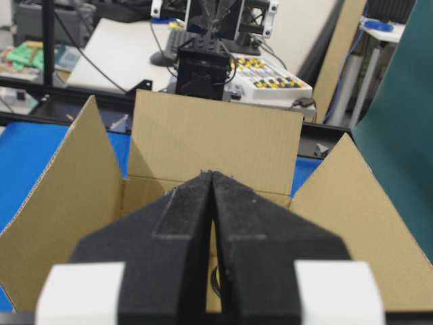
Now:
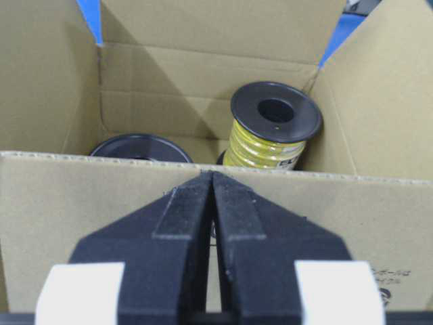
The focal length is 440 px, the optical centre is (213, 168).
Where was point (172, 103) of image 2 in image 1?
hidden
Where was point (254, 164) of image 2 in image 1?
hidden
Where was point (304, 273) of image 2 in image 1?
on the gripper
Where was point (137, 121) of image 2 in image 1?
hidden
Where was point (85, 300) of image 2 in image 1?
on the gripper
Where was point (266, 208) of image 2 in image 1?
on the gripper
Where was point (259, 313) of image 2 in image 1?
on the gripper
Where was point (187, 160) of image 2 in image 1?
hidden
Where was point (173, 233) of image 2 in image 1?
on the gripper
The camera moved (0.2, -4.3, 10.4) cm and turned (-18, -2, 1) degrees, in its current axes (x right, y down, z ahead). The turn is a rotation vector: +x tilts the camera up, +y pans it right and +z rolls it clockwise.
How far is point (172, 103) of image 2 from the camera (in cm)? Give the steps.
In image 1: hidden, so can't triangulate
Estimated depth ~ 44.1 cm
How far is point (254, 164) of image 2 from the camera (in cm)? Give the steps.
In image 1: hidden, so can't triangulate
Estimated depth ~ 38.6 cm
